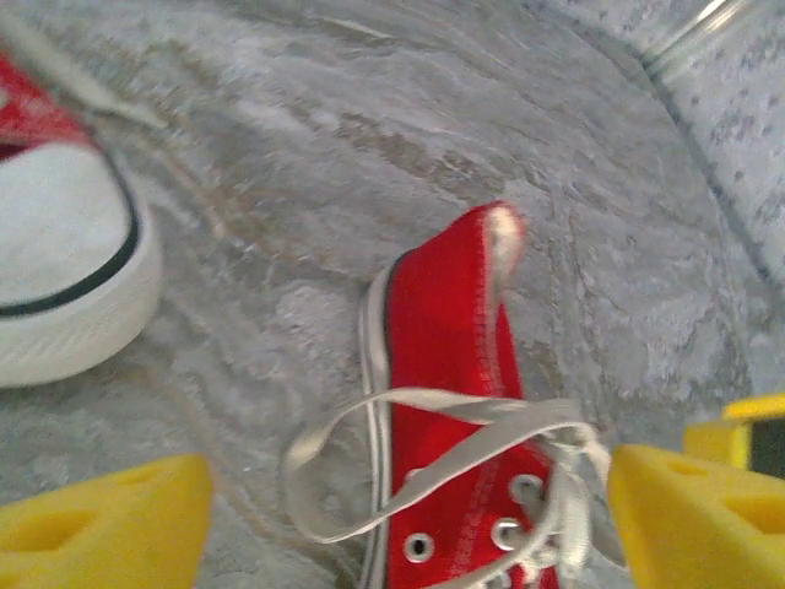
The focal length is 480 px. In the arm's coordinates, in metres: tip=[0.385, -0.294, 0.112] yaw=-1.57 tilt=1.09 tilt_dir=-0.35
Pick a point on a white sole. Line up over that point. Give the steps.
White sole: pixel (47, 346)
Going straight down, the gripper lands at: (251, 519)
Gap right in the image ≈ -0.070 m
Gap up in the image ≈ 0.031 m
Image right, in the arm's axes = (cos(yaw), sin(yaw)) = (cos(-1.57), sin(-1.57)) = (0.001, -1.000)
Image up, in the arm's axes = (-sin(yaw), cos(yaw)) = (1.000, 0.001)
Move = gap right × image right + gap up × image up = -0.070 × (0.001, -1.000) + 0.031 × (1.000, 0.001) = (0.031, 0.070) m
Goal = tip + move = (0.385, -0.294) + (0.031, 0.070) = (0.416, -0.224) m
Length of the move = √(0.031² + 0.070²) = 0.077 m
Lined up to begin with (within 0.02 m)? 0.077 ≥ 0.02, so no
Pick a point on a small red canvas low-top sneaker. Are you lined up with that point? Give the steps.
Small red canvas low-top sneaker: pixel (481, 502)
Going straight down, the gripper lands at: (251, 519)
Gap right in the image ≈ 0.057 m
Gap up in the image ≈ 0.004 m
Image right, in the arm's axes = (cos(yaw), sin(yaw)) = (cos(-1.57), sin(-1.57)) = (0.001, -1.000)
Image up, in the arm's axes = (-sin(yaw), cos(yaw)) = (1.000, 0.001)
Move = gap right × image right + gap up × image up = 0.057 × (0.001, -1.000) + 0.004 × (1.000, 0.001) = (0.004, -0.057) m
Goal = tip + move = (0.385, -0.294) + (0.004, -0.057) = (0.389, -0.351) m
Length of the move = √(0.004² + (-0.057)²) = 0.057 m
Lined up (within 0.02 m)? 0.057 ≥ 0.02, so no
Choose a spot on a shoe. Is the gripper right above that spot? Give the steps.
Shoe: pixel (80, 250)
Going straight down, the gripper lands at: (251, 519)
Gap right in the image ≈ -0.070 m
Gap up in the image ≈ 0.057 m
Image right, in the arm's axes = (cos(yaw), sin(yaw)) = (cos(-1.57), sin(-1.57)) = (0.001, -1.000)
Image up, in the arm's axes = (-sin(yaw), cos(yaw)) = (1.000, 0.001)
Move = gap right × image right + gap up × image up = -0.070 × (0.001, -1.000) + 0.057 × (1.000, 0.001) = (0.057, 0.070) m
Goal = tip + move = (0.385, -0.294) + (0.057, 0.070) = (0.442, -0.224) m
Length of the move = √(0.057² + 0.070²) = 0.090 m
Lined up (within 0.02 m)? 0.090 ≥ 0.02, so no
